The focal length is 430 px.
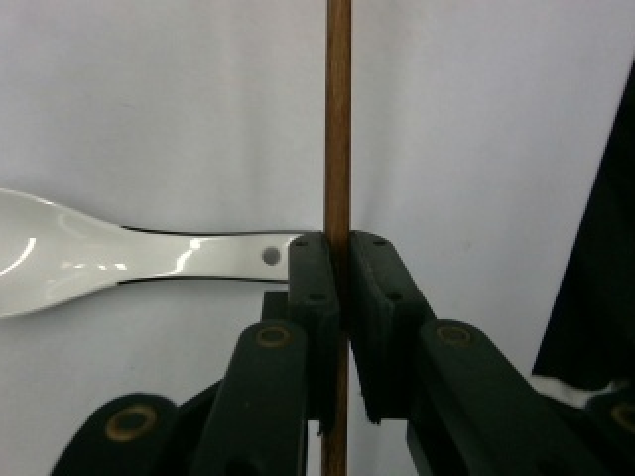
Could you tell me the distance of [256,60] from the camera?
0.155 meters

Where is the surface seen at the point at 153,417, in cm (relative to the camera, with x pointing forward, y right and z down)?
(5.5, -2.1, 2.3)

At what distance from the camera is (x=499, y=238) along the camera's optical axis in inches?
6.09

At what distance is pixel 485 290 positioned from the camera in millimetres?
153

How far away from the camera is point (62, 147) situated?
5.89 inches

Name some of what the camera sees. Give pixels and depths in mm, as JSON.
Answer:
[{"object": "white ceramic spoon", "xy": [30, 250], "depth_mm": 137}, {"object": "brown chopstick", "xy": [338, 119], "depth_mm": 86}]

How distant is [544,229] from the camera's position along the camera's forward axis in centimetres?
15.6

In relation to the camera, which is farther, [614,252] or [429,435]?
[614,252]

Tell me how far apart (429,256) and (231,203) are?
0.237 feet

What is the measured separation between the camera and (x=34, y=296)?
13.4 cm

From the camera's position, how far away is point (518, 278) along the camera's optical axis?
6.06 inches

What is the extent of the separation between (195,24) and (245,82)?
2.8 cm

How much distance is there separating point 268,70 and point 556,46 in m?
0.106

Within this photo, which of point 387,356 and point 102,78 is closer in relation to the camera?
point 387,356

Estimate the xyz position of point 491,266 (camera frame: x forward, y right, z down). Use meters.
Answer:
(0.154, 0.061, 0.010)

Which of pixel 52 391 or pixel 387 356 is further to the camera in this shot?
pixel 52 391

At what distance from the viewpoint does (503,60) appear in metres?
0.159

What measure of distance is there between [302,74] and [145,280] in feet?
0.298
